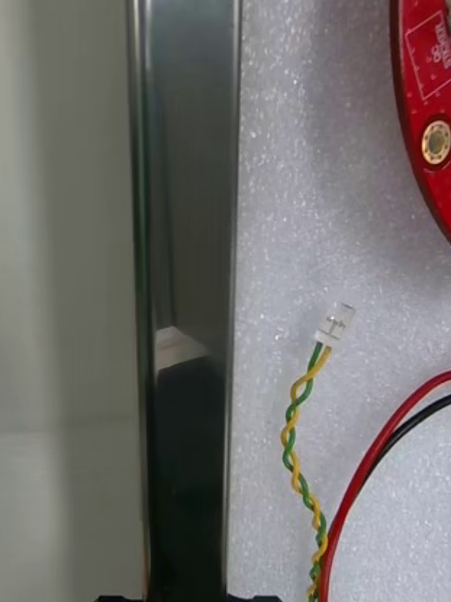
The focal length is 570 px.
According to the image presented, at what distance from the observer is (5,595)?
128 mm

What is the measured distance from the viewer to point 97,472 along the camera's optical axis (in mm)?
126

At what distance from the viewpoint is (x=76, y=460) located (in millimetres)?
124

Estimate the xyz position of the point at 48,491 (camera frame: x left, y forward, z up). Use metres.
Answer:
(0.040, 0.124, -0.043)

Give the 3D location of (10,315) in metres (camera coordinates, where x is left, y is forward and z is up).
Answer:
(0.042, 0.110, -0.003)

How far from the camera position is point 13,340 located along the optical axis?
0.112m

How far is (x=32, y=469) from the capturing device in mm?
121

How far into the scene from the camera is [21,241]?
0.349ft

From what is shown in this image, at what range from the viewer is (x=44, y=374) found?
0.380 feet

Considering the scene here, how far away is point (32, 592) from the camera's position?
0.130 meters
